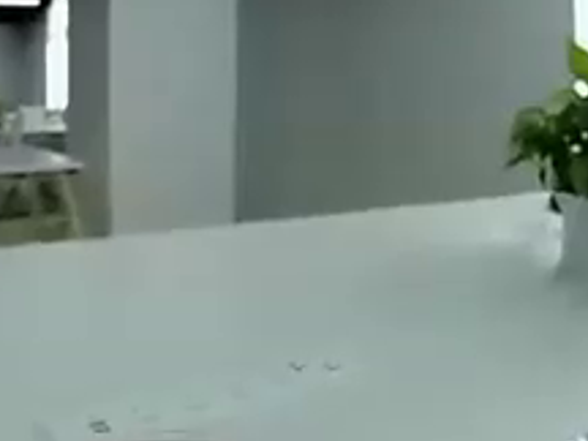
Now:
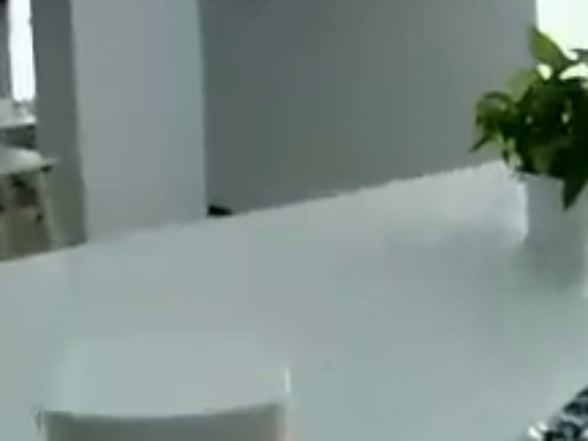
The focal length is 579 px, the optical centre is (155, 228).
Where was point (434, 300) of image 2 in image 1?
[466, 312]
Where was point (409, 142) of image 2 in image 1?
[441, 172]
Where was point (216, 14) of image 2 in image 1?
[254, 34]
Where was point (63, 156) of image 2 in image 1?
[91, 160]
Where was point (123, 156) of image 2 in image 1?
[152, 168]
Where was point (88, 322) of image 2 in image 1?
[99, 309]
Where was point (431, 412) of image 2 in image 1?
[463, 420]
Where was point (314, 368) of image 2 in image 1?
[338, 369]
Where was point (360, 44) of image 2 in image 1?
[397, 71]
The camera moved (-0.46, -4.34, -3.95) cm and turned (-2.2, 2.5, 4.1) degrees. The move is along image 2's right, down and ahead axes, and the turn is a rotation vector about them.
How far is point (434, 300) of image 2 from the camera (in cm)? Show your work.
Match in image 1: (466, 312)
Lens distortion: too large to triangulate
Depth ≈ 70.3 cm
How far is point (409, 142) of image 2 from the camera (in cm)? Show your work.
Match in image 1: (441, 172)
Lens distortion: too large to triangulate
Depth ≈ 267.6 cm
